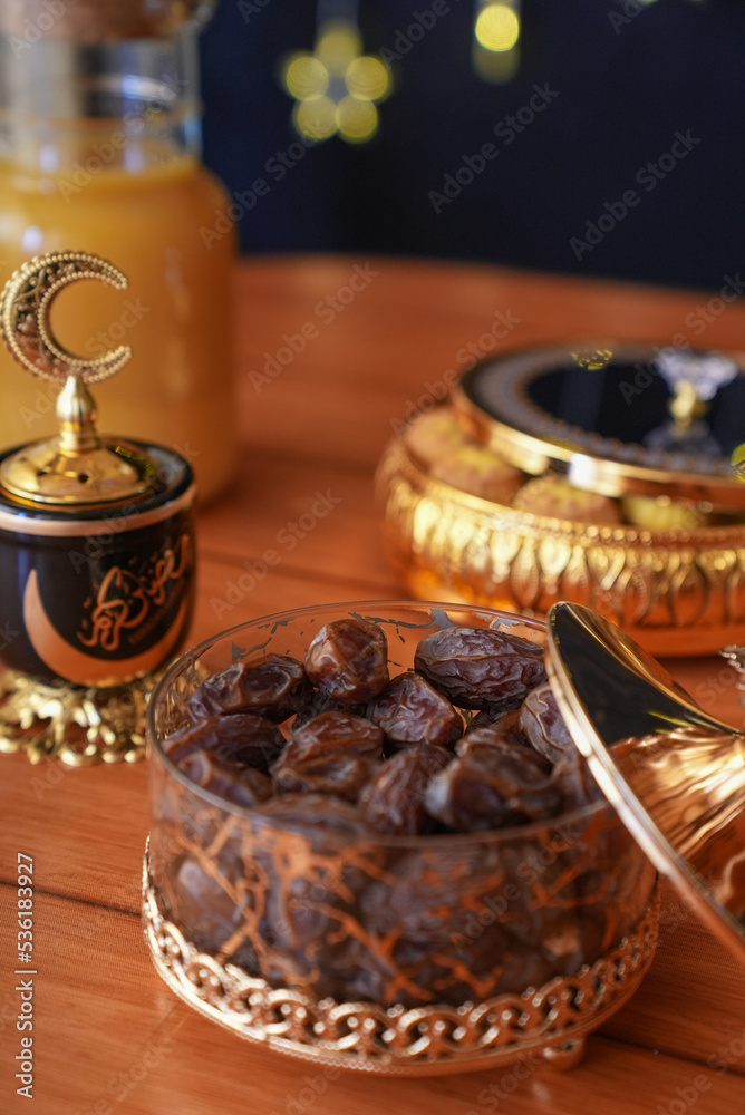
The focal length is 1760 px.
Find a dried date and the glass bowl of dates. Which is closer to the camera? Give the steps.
Dried date: at (480, 667), depth ≈ 54.3 cm
Glass bowl of dates: at (385, 842), depth ≈ 44.6 cm
Compare the depths: 44.6 < 54.3
Answer: glass bowl of dates
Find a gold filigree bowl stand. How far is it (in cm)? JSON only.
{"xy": [402, 1025], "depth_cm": 46.4}
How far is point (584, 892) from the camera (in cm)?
47.1
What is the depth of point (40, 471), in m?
0.618
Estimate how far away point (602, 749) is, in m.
0.465
